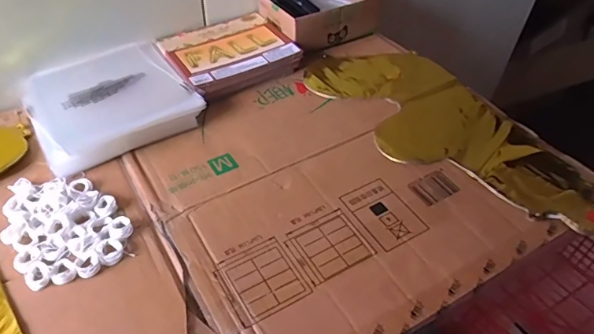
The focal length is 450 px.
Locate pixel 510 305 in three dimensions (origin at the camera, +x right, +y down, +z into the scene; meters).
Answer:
(0.426, 0.278, 0.931)

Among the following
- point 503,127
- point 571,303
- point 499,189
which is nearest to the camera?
point 499,189

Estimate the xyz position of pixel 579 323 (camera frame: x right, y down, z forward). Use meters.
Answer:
(0.547, 0.306, 0.917)

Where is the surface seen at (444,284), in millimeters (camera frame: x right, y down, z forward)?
(158, 128, 494)

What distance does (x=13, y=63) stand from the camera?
661 millimetres

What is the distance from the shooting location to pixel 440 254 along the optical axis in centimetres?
51.7

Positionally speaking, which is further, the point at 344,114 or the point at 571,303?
the point at 571,303

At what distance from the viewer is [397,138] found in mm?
670

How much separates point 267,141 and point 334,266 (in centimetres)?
21.4

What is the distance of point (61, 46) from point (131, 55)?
0.109 meters

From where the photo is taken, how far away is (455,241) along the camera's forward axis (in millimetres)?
531

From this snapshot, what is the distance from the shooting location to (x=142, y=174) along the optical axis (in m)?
0.577

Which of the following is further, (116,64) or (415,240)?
(116,64)

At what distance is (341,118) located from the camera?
2.238 ft

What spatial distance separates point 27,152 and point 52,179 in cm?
7.6

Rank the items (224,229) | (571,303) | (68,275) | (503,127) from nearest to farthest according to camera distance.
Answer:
(68,275) → (224,229) → (503,127) → (571,303)

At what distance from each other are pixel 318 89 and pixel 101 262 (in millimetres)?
423

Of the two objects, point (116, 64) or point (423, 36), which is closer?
point (116, 64)

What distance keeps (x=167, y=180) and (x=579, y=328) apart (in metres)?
0.843

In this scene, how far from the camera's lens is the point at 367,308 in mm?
469

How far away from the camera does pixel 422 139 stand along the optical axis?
2.218 ft

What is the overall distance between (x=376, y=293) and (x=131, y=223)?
288 mm

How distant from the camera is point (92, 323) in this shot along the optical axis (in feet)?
1.394
